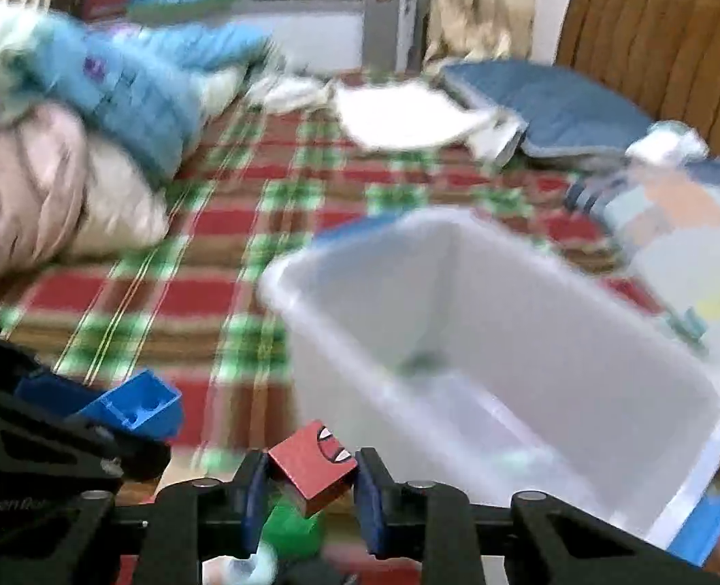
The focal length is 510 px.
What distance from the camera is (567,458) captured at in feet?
1.172

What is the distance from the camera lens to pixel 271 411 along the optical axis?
0.395m

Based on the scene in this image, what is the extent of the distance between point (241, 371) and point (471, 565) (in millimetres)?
387

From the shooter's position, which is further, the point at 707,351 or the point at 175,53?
the point at 175,53

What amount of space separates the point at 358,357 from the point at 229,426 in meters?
0.178

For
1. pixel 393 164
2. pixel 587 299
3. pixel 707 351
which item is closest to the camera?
pixel 587 299

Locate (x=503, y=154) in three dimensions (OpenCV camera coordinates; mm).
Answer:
(260, -251, 871)

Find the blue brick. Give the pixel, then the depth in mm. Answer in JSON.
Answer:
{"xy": [133, 406], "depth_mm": 178}

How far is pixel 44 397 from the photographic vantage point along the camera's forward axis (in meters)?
0.157

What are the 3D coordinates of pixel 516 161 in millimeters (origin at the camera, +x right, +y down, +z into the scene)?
(294, -248, 899)

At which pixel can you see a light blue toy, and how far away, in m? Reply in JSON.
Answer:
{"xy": [248, 570], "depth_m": 0.260}

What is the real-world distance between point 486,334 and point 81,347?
378 mm

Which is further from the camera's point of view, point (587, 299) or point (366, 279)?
point (366, 279)

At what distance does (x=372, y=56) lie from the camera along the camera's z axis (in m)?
1.982

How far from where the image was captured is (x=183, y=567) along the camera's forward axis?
61 millimetres

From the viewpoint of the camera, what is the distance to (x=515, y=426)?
0.393m

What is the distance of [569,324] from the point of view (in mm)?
333

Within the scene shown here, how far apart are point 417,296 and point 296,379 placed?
0.414 ft

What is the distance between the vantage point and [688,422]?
10.32 inches

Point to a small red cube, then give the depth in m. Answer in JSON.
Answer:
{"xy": [313, 464], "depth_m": 0.132}
